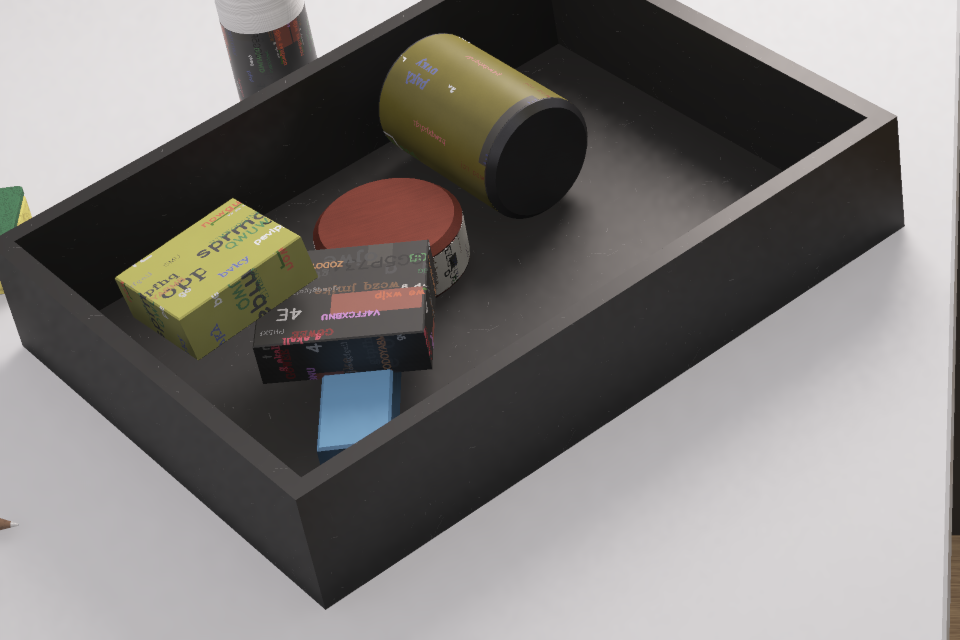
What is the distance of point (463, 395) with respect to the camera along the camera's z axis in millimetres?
1303

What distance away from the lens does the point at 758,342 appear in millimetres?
1413

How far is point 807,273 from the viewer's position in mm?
1433

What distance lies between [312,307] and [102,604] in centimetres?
19.3

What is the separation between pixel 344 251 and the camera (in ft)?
4.70

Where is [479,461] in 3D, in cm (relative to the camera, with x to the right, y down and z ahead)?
(0.0, 7.1, 133.2)

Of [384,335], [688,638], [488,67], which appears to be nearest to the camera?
[688,638]

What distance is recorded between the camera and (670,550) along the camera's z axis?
1.30m

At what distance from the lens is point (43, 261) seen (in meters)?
1.48

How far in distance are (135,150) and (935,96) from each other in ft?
1.60

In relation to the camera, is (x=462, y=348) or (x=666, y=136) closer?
(x=462, y=348)

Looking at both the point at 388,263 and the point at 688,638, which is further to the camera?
the point at 388,263

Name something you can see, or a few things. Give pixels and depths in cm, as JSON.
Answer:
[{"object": "can", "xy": [483, 125], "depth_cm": 148.4}]

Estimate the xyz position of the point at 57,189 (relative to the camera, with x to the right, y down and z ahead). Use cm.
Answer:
(-25.8, -8.0, 162.3)

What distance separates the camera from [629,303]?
1.35m

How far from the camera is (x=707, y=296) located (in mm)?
1388

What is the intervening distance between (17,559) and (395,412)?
20.9 centimetres

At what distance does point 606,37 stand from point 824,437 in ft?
1.17
